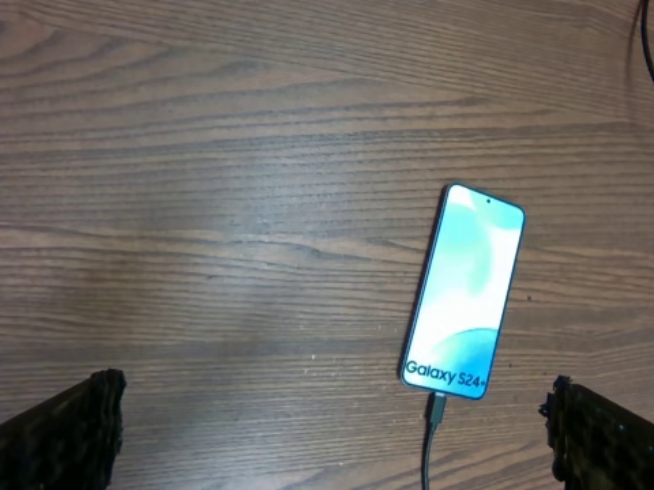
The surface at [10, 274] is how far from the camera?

0.263 metres

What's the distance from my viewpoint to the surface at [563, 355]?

0.372 metres

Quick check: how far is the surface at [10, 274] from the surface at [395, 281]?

0.246 metres

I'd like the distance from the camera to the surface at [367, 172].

0.326 metres

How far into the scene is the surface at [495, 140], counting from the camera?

0.359 metres

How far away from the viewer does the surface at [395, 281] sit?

0.330 metres

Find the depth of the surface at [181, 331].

0.288 metres

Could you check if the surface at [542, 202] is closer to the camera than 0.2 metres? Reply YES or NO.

NO

